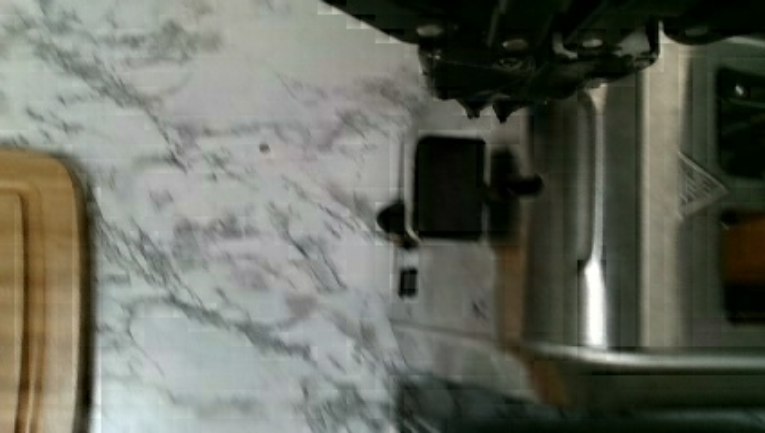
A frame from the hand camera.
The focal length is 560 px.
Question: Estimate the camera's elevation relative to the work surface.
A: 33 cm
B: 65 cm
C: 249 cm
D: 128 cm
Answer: A: 33 cm

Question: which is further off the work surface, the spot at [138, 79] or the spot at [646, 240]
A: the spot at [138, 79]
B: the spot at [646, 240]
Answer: B: the spot at [646, 240]

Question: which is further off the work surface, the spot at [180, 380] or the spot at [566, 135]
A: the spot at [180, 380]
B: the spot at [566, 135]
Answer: B: the spot at [566, 135]

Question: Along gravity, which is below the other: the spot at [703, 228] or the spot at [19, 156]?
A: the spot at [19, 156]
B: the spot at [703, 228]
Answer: A: the spot at [19, 156]

